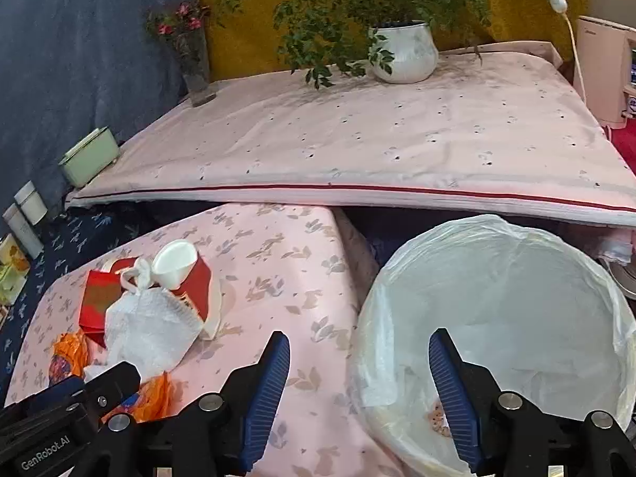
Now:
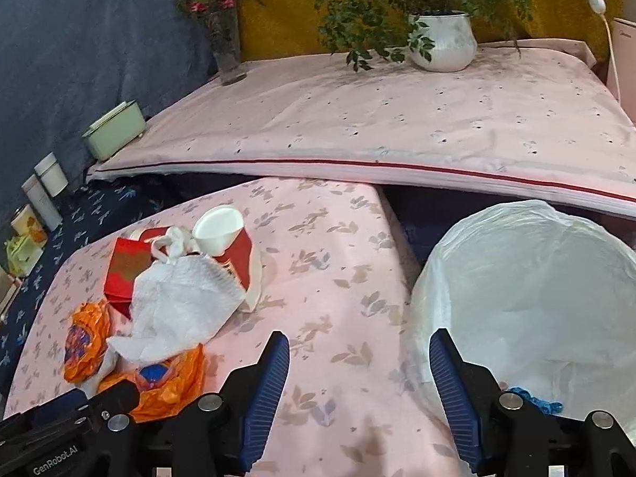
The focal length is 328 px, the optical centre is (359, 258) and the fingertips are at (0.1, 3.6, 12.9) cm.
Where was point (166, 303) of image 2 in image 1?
[134, 334]
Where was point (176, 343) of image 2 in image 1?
[145, 371]
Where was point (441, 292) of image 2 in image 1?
[383, 317]
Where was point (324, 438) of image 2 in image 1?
[277, 458]
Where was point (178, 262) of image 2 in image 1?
[142, 295]
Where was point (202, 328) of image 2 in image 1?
[167, 357]
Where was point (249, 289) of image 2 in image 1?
[208, 319]
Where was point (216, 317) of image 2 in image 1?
[178, 346]
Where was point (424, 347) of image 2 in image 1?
[366, 372]
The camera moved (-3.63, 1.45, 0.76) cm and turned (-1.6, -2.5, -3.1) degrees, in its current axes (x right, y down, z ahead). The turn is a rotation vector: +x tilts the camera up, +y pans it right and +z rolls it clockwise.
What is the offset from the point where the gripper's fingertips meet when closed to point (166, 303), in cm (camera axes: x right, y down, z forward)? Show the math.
In image 1: (134, 334)
Lens distortion: too large to triangulate
Estimated depth: about 28.5 cm
Right of the camera: about -19.3 cm
Down from the camera: about 4.6 cm
Offset = (right, down, depth) - fingertips = (-19.3, 4.6, 28.5) - (0.1, 3.6, 12.9) = (-19.4, 1.0, 15.6) cm
Would closing now pinch that exact spot? no
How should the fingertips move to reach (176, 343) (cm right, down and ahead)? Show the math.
In image 1: (145, 371)
Lens distortion: too large to triangulate
Estimated depth: about 27.3 cm
Right of the camera: about -17.6 cm
Down from the camera: about 8.3 cm
Offset = (right, down, depth) - fingertips = (-17.6, 8.3, 27.3) - (0.1, 3.6, 12.9) = (-17.7, 4.7, 14.4) cm
Would closing now pinch that exact spot? no
